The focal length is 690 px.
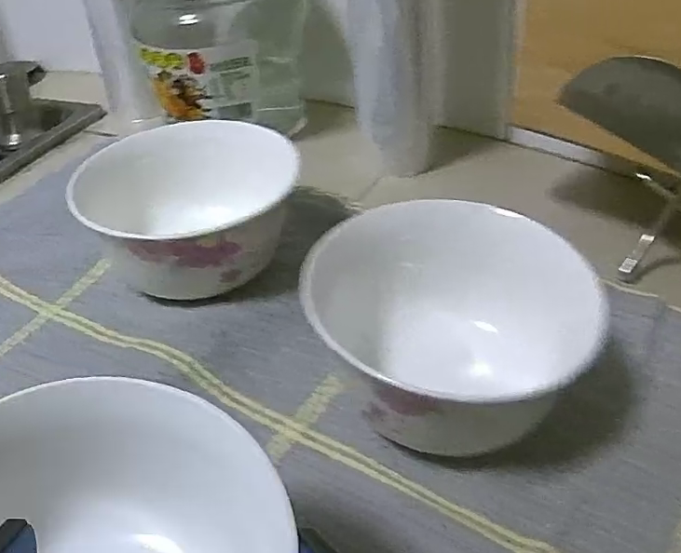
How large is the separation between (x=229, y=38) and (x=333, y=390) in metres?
0.234

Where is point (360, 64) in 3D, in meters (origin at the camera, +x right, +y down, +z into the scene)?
(0.016, -0.123, 0.394)

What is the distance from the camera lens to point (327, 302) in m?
0.258

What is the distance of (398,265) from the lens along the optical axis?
0.289 metres

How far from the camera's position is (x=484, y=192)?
0.405 meters

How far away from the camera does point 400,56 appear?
1.243ft

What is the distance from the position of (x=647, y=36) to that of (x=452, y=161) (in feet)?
0.535

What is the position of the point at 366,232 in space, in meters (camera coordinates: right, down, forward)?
(0.011, -0.018, 0.279)

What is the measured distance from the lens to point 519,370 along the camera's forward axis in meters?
0.275

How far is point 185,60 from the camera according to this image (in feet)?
1.317

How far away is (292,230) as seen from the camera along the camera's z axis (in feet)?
1.193

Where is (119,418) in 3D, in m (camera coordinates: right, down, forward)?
(-0.053, 0.034, 0.160)

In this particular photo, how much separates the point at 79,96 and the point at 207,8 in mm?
229

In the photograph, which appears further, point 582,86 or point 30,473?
point 582,86

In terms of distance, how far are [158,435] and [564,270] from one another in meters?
0.171

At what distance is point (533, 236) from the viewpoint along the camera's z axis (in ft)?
0.897

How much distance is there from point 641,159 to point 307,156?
211 millimetres

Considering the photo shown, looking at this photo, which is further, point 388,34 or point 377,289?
point 388,34

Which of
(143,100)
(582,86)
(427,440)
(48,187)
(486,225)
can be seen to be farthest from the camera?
(143,100)

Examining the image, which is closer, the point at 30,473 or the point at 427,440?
the point at 30,473

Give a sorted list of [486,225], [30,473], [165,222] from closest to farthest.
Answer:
[30,473]
[486,225]
[165,222]

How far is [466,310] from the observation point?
0.294 metres

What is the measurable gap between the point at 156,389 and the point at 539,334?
0.166 meters
